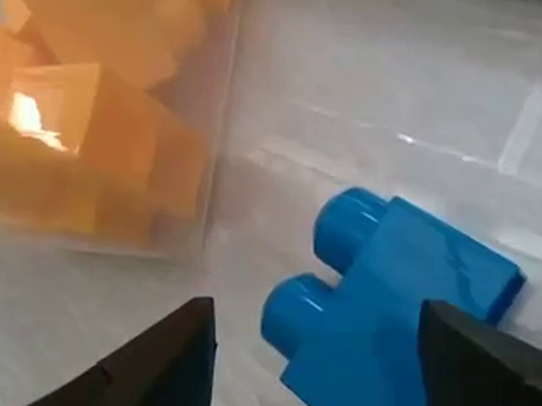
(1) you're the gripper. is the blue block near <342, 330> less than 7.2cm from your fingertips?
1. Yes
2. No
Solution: 1.
